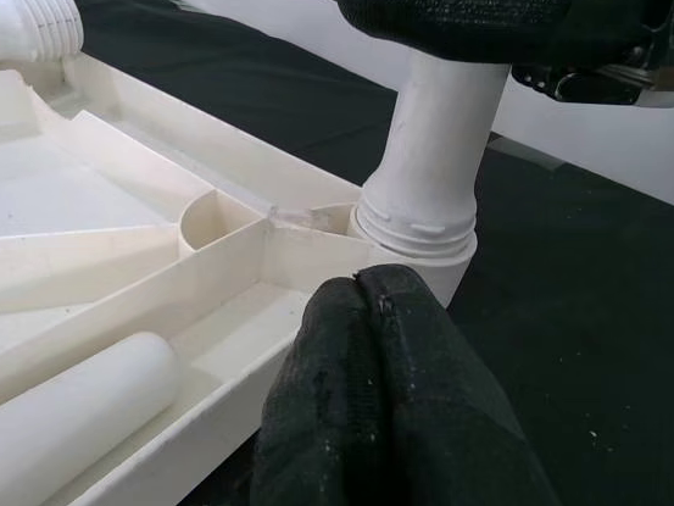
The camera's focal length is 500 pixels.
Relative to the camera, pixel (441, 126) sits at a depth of seven inches.
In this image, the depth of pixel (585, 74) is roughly five inches.
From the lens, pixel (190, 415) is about five inches away.
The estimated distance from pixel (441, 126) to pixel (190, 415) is five inches.
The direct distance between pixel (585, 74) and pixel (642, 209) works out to eleven inches.
